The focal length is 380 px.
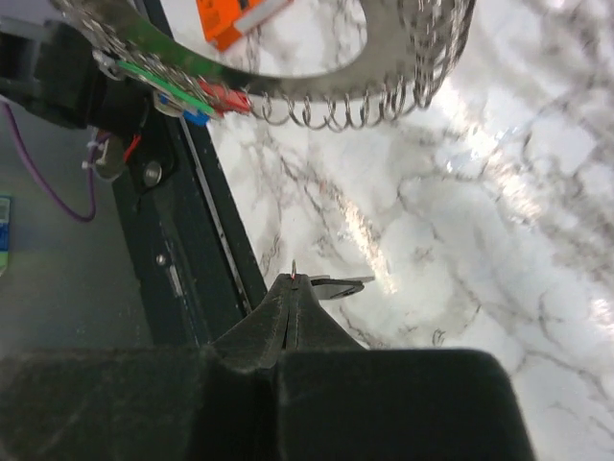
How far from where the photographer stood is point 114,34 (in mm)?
149

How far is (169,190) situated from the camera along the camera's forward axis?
1.408ft

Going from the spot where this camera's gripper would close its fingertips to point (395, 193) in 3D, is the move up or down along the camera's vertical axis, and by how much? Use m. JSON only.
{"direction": "up", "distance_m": 0.051}

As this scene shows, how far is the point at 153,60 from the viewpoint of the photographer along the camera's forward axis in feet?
0.523

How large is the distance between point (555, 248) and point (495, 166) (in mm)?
68

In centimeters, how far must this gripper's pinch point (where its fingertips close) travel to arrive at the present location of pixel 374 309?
16.8

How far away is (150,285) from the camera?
428 millimetres

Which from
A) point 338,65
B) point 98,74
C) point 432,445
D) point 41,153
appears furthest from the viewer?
point 41,153

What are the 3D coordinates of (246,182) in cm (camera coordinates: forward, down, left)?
(37.8, -5.0, 6.4)

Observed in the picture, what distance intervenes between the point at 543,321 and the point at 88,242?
0.513m

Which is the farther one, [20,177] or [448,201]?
[20,177]

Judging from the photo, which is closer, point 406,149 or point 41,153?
point 406,149

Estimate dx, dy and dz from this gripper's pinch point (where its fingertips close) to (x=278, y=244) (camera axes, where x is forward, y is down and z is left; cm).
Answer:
(20.3, -0.9, 2.3)

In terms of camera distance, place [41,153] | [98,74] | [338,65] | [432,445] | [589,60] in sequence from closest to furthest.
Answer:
[432,445]
[589,60]
[338,65]
[98,74]
[41,153]

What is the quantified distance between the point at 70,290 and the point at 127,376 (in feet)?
1.857

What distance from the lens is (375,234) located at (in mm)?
308

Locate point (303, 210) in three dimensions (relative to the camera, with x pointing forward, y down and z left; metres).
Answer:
(0.343, -0.020, 0.005)

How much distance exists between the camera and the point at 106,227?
1.572 feet

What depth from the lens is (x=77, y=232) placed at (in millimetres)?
509

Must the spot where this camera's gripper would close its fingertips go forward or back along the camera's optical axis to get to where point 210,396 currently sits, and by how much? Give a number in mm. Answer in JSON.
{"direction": "back", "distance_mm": 112}

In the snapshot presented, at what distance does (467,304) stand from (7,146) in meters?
0.756

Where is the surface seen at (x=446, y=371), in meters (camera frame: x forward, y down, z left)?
(0.032, 0.012, -0.012)

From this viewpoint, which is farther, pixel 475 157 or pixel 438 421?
pixel 475 157

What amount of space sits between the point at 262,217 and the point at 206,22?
0.219m

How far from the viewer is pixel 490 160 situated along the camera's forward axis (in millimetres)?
271

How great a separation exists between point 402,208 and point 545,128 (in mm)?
112

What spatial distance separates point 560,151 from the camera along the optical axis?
0.250m
